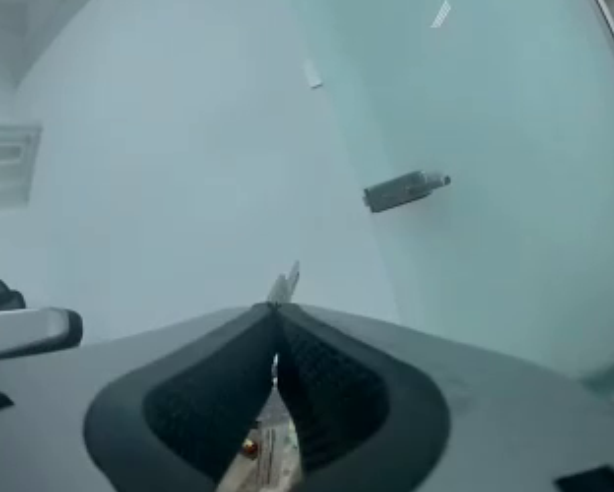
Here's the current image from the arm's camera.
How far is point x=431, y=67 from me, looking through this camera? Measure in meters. 0.702 m
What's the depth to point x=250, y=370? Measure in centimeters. 10.1 cm
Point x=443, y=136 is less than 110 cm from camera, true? yes
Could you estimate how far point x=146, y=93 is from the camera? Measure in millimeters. 1040 mm
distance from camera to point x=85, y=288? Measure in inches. 58.3 in
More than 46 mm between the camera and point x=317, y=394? yes
